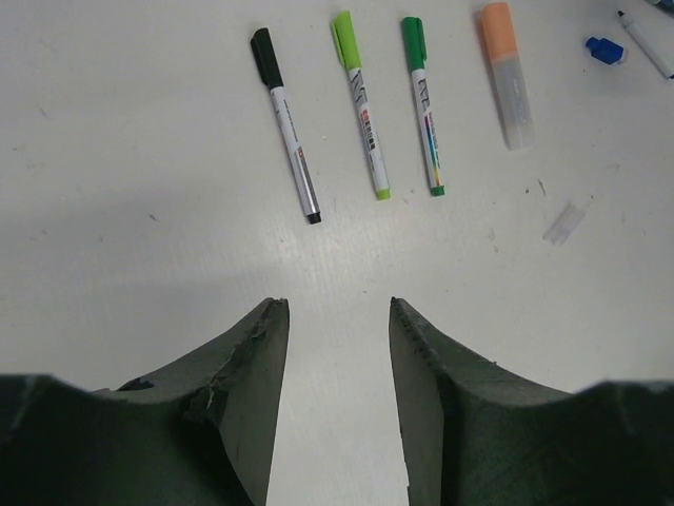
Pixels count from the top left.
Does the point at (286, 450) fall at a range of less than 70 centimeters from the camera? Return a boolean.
True
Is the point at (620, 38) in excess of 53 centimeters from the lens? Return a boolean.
False
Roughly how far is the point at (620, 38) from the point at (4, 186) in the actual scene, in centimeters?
Approx. 51.9 centimeters
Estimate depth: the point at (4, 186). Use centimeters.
Approx. 25.6 centimeters
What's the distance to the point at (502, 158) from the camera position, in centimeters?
Approx. 35.3 centimeters
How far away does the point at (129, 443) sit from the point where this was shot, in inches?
Approx. 1.8 inches
